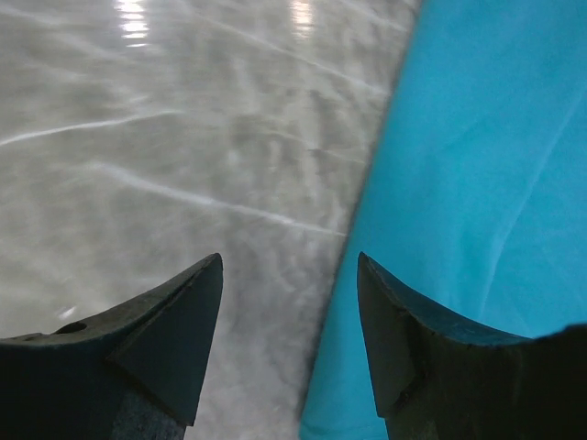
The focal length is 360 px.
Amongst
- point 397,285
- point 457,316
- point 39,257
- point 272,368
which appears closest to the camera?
point 457,316

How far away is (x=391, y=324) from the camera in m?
0.090

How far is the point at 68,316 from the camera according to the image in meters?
0.190

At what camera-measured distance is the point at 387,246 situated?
0.649ft

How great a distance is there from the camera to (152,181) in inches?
6.79

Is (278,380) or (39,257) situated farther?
(278,380)

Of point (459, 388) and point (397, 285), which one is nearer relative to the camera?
point (459, 388)

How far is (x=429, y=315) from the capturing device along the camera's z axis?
0.083 m

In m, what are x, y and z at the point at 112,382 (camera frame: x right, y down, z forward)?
(-0.034, 0.029, 0.064)

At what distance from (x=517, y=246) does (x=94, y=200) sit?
0.755ft

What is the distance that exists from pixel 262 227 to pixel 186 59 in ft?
0.282

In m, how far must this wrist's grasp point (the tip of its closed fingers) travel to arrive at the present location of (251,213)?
0.045

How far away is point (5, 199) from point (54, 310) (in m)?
0.062

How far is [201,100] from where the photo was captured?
163 mm

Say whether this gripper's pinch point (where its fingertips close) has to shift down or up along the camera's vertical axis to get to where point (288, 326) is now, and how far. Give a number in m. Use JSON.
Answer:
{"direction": "down", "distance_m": 0.045}

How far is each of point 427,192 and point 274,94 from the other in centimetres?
9.3

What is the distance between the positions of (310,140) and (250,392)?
0.157 meters

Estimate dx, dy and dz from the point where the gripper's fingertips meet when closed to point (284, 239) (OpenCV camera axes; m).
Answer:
(-0.003, -0.007, 0.042)

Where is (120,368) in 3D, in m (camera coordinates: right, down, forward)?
(-0.033, 0.028, 0.066)

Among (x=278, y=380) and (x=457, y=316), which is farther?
(x=278, y=380)

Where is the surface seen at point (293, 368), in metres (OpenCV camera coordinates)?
(-0.004, 0.092, 0.220)

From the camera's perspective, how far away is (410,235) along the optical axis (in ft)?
0.648

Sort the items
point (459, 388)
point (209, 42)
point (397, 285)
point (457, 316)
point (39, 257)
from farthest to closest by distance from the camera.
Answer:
point (39, 257) → point (209, 42) → point (397, 285) → point (457, 316) → point (459, 388)

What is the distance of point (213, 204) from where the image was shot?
0.180 m

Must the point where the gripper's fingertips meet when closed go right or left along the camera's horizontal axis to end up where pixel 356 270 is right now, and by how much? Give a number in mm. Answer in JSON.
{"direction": "right", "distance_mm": 36}

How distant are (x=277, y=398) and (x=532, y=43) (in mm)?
241

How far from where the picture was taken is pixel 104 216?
175mm
